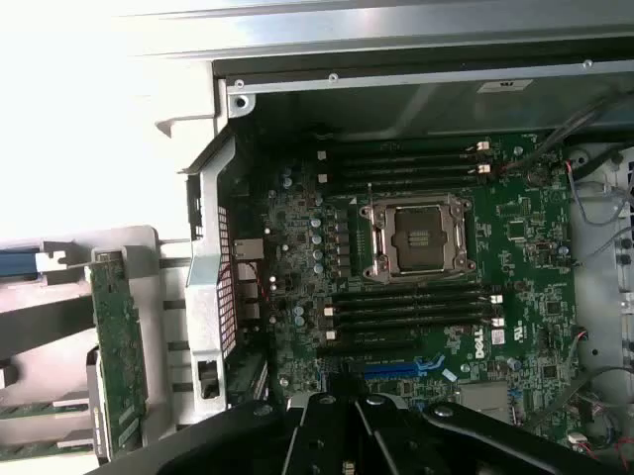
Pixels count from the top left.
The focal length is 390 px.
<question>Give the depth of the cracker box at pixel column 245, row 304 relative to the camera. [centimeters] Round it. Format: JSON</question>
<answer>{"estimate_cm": null}</answer>
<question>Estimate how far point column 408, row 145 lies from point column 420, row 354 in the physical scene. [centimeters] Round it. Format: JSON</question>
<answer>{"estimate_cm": 19}</answer>
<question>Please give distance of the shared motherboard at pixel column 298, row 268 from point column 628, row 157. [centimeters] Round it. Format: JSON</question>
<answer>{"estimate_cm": 32}</answer>
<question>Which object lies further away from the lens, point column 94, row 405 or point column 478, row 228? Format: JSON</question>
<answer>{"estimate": "point column 478, row 228"}</answer>
